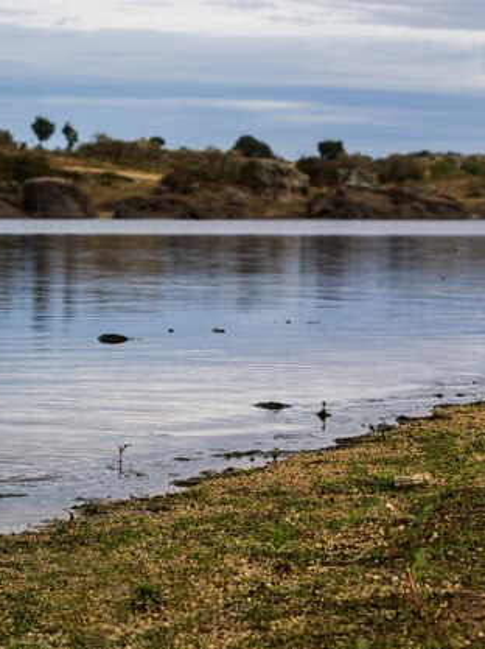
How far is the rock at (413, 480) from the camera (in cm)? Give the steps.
Endpoints: (392, 483), (433, 477)
True size ≈ 29.0 cm
Size in the image = √((433 - 392)² + (483 - 477)²) = 41 px
Focal length ≈ 1710 px
Depth = focal length × true size / size in the image = 1710 × 29.0 / 41 = 1209.5 cm
